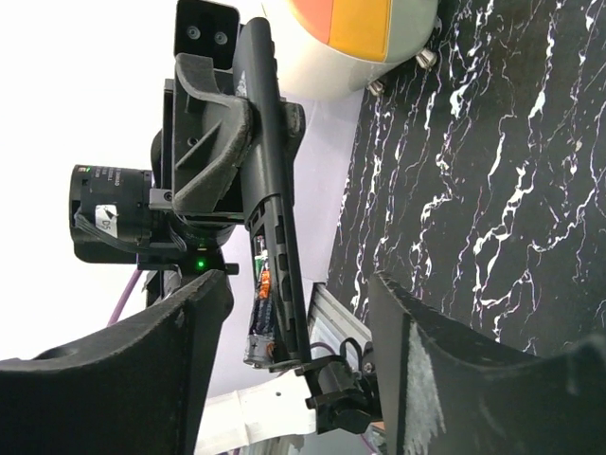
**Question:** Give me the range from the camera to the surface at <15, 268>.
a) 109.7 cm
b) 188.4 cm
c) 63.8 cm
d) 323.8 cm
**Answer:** c) 63.8 cm

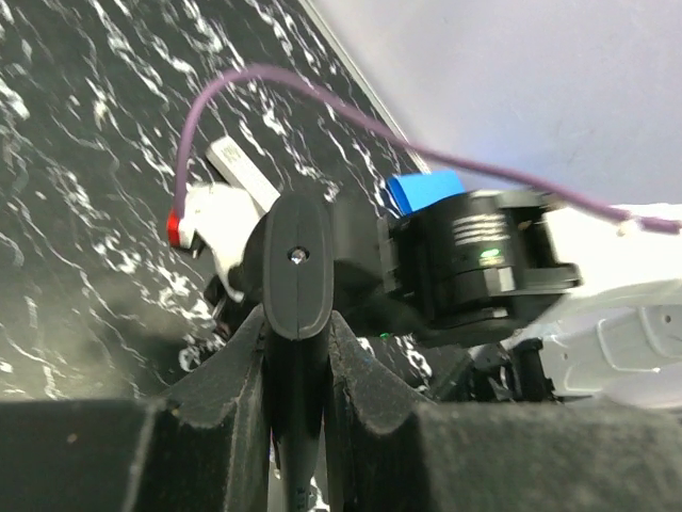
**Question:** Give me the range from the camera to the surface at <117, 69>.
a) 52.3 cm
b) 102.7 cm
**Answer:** a) 52.3 cm

